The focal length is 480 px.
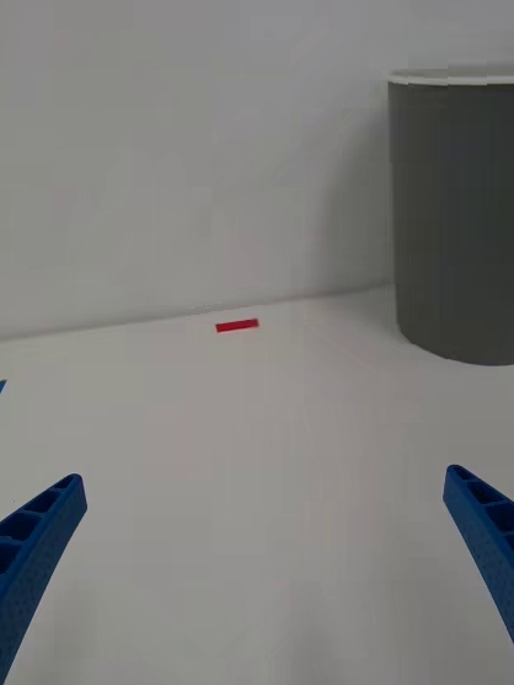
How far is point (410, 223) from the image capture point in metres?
0.41

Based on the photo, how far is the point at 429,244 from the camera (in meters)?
0.39

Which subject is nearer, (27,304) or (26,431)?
(26,431)

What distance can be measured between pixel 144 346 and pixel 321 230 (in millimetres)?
222

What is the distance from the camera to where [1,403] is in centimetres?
43.3

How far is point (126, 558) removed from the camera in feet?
0.94

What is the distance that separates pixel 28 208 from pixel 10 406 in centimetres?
18.7

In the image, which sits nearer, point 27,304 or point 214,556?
point 214,556

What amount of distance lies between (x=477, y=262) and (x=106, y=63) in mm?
349

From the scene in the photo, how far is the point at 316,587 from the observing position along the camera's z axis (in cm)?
25.9

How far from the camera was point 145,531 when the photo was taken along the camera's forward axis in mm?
301

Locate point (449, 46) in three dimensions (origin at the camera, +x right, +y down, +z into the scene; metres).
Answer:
(0.180, -0.278, 0.447)

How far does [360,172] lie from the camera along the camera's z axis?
489 mm

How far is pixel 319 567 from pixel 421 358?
230mm

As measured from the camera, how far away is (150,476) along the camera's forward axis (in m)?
0.34

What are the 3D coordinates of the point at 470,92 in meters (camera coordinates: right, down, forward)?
(0.137, -0.160, 0.305)

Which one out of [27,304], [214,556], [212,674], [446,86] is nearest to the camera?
[212,674]

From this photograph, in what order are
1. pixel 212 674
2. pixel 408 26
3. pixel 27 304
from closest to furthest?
pixel 212 674 → pixel 408 26 → pixel 27 304

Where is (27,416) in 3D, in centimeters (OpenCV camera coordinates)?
(-19.6, 6.3, 41.5)

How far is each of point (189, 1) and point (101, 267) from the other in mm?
252

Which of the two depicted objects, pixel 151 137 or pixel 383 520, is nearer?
pixel 383 520

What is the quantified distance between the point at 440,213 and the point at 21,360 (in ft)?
1.37

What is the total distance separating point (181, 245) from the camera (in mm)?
503
